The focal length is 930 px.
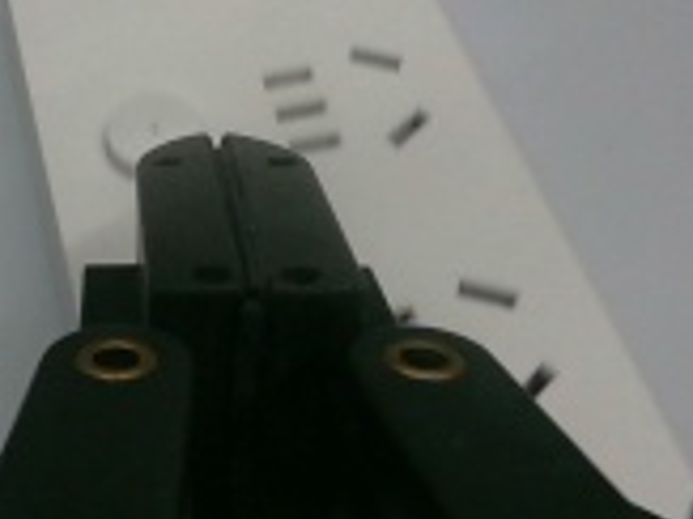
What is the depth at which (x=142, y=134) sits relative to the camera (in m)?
0.133

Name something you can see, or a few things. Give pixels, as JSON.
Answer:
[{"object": "round button", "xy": [142, 138]}]

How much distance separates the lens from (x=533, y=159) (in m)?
0.185

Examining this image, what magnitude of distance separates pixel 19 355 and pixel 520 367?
0.251ft

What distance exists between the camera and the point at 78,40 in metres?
0.143

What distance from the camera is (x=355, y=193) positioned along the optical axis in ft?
0.448

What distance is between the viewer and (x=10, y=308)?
14.7cm

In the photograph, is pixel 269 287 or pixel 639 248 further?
pixel 639 248

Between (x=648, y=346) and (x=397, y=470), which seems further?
(x=648, y=346)

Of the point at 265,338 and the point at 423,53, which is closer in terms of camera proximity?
the point at 265,338

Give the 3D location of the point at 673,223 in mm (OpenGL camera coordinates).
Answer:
(57, 7, -182)

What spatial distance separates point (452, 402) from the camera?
0.248 feet

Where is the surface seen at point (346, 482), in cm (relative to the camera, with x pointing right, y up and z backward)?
(0.0, -1.9, -8.1)

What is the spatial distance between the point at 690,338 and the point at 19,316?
0.372 ft

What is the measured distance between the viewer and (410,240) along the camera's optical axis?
0.134 m

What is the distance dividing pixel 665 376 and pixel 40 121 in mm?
110

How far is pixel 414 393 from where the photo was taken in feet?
0.249

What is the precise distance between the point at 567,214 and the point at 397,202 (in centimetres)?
5.3
